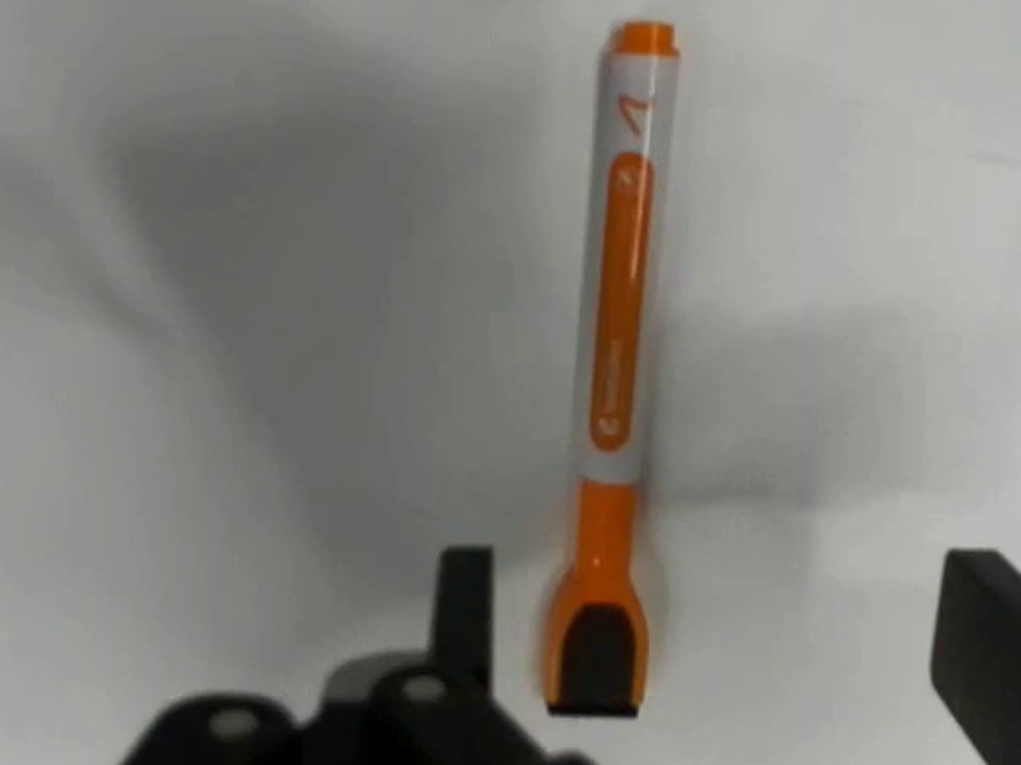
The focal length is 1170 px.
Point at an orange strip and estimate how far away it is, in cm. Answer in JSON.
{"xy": [615, 360], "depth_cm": 19.6}
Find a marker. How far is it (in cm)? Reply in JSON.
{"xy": [620, 287], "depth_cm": 19.2}
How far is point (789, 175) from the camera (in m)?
0.198
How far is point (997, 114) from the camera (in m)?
0.196
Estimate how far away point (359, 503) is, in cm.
21.1
